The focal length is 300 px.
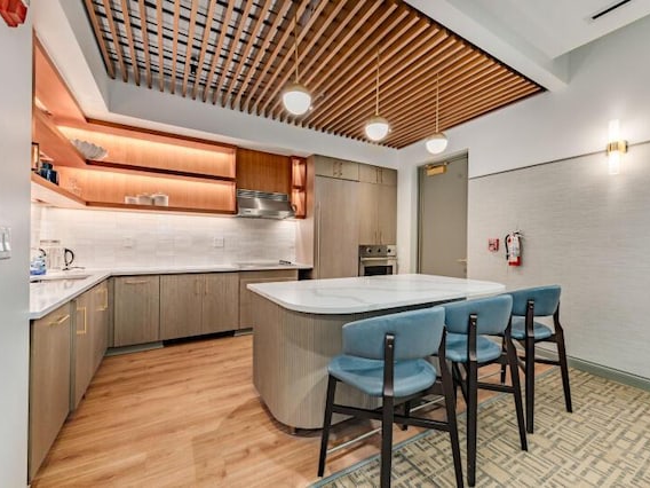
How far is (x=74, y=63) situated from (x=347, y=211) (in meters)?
3.43

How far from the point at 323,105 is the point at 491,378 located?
3542 millimetres

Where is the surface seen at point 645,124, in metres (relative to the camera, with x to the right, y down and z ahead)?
(2.78, -1.03, 2.52)

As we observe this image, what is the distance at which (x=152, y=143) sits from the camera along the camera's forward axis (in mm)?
3894

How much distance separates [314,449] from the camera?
1.80m

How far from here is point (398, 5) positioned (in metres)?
2.13

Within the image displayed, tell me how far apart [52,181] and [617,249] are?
483 cm

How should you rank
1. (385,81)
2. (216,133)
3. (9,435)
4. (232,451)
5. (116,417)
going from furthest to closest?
(216,133) > (385,81) > (116,417) > (232,451) > (9,435)

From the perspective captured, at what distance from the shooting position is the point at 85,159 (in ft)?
10.6

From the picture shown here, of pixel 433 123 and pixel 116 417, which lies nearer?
pixel 116 417

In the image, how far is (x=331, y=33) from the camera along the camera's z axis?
2494mm

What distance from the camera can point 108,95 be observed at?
10.3ft

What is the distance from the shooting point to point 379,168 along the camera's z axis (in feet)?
16.9

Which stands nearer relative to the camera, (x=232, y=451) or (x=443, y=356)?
(x=443, y=356)

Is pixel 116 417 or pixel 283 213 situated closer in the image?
pixel 116 417

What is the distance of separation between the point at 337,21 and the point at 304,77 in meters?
0.80

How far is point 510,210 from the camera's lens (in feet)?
11.6

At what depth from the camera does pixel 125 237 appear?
3.77 m

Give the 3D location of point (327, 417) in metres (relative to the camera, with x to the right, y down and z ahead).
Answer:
(0.02, 0.91, 1.57)

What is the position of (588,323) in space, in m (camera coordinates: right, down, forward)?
(2.59, 0.78, 2.87)

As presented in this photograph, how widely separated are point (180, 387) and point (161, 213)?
2287 millimetres

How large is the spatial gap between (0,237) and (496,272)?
4.21 metres

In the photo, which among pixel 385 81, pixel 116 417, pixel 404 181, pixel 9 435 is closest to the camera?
pixel 9 435
